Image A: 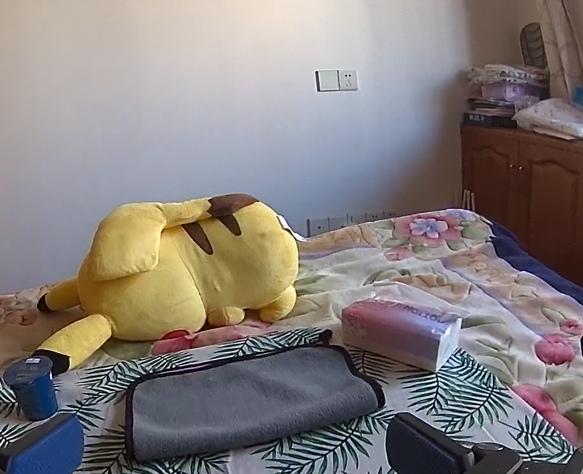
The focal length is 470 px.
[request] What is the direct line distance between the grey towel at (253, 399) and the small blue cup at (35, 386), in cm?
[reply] 27.4
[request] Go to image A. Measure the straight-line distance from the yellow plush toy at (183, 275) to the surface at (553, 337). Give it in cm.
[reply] 62.5
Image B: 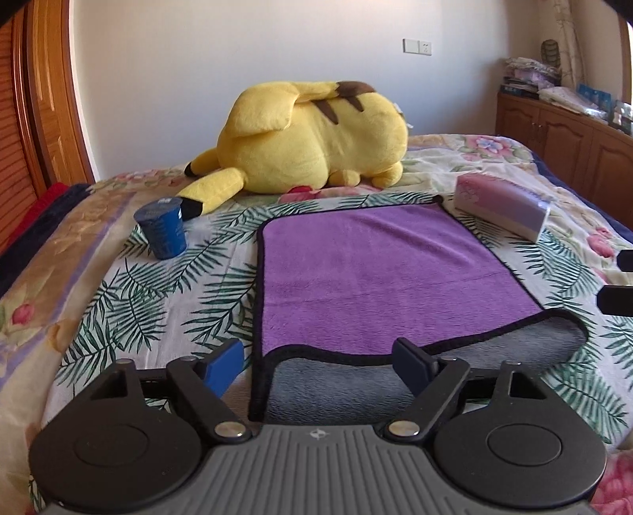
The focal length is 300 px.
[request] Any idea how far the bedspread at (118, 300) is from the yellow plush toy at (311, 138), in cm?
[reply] 42.1
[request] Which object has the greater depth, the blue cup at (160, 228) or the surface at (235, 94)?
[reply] surface at (235, 94)
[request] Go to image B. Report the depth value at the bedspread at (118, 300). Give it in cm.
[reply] 28.6
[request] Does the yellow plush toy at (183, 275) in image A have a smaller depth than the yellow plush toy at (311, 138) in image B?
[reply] No.
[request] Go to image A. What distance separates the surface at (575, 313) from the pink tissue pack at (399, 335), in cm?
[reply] 40.9
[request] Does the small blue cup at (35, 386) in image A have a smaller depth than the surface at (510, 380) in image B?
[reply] No.
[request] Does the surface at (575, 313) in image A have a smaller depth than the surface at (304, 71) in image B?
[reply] Yes.
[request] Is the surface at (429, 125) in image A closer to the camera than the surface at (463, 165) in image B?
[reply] No.
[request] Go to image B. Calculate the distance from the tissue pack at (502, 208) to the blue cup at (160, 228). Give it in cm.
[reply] 47.4
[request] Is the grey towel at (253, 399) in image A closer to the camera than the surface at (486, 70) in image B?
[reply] Yes.
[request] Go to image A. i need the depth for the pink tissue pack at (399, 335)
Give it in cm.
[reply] 61.0
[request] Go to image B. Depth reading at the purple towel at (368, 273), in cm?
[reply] 30.4
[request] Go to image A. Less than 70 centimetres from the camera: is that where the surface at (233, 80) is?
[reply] No.
